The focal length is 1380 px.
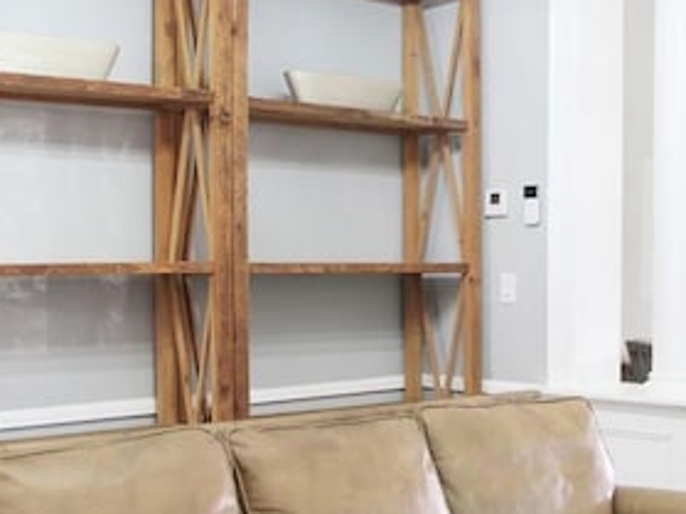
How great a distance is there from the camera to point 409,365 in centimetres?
572

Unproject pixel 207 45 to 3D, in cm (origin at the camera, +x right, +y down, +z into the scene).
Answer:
(-45, -71, 480)

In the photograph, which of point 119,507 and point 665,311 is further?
point 665,311

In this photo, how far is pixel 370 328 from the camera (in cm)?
564

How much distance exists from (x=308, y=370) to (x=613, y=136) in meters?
1.50

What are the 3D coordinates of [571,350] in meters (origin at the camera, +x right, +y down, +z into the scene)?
(0.88, 0.36, 5.25)

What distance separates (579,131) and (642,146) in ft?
4.96

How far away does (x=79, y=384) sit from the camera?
15.7ft

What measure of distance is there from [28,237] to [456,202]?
69.3 inches

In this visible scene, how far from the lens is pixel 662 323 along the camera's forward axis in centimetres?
498

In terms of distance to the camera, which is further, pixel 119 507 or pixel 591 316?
pixel 591 316

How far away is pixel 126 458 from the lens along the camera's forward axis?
2838mm

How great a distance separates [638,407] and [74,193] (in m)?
2.12

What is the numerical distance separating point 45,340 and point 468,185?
1.77 metres

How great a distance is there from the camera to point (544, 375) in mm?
5310

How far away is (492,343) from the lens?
5512 millimetres

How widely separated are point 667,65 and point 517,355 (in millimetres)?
1269

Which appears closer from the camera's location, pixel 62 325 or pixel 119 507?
pixel 119 507

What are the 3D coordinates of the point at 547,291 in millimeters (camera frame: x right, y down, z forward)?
(786, 131, 5295)

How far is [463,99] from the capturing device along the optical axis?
18.1 feet

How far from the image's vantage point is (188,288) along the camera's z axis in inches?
197
